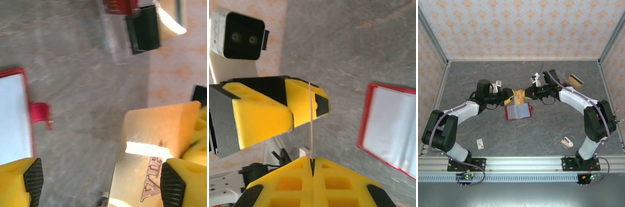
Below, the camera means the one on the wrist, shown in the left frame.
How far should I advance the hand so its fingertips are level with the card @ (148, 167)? around 1.0 centimeters
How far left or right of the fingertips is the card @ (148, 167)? 2.2 centimeters to the right
